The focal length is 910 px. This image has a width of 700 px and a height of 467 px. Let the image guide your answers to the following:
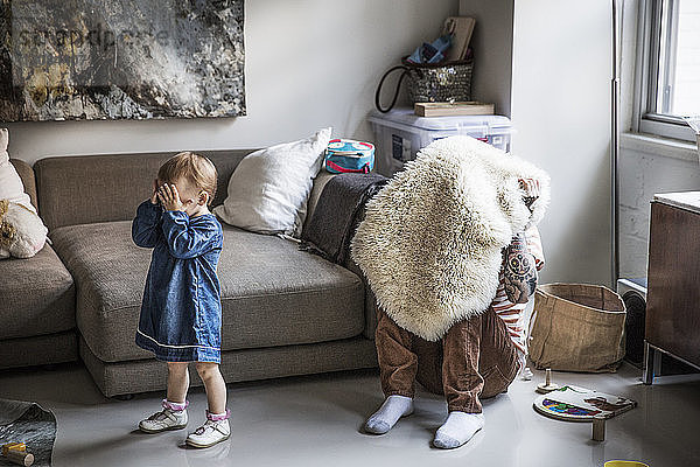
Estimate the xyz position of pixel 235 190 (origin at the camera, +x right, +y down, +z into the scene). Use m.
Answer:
(-0.49, -0.18, 3.93)

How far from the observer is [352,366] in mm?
3311

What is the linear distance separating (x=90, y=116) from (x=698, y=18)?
2641mm

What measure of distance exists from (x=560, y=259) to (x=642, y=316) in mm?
792

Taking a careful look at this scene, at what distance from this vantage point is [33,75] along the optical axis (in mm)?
3902

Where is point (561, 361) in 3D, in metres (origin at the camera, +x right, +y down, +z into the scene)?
(0.80, 0.48, 3.43)

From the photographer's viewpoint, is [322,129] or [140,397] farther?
[322,129]

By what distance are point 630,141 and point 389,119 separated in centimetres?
110

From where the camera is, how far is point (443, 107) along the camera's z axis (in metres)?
4.09

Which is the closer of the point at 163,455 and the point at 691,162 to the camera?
the point at 163,455

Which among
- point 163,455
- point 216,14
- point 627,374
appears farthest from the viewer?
point 216,14

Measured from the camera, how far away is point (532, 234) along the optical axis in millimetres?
3057

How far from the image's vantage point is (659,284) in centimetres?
318

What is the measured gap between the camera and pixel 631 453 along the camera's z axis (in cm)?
271

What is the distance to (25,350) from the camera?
3246 mm

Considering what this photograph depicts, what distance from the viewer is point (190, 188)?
106 inches

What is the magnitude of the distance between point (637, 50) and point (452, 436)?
2177mm

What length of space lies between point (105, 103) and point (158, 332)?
1.65 m

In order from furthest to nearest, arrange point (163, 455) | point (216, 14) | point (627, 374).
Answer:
point (216, 14), point (627, 374), point (163, 455)

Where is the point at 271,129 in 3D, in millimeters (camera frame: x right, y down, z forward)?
(-373, -495, 4328)

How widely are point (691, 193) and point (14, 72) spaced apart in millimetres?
2759

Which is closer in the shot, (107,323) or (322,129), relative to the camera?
(107,323)

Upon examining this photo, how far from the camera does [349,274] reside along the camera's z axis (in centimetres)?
332
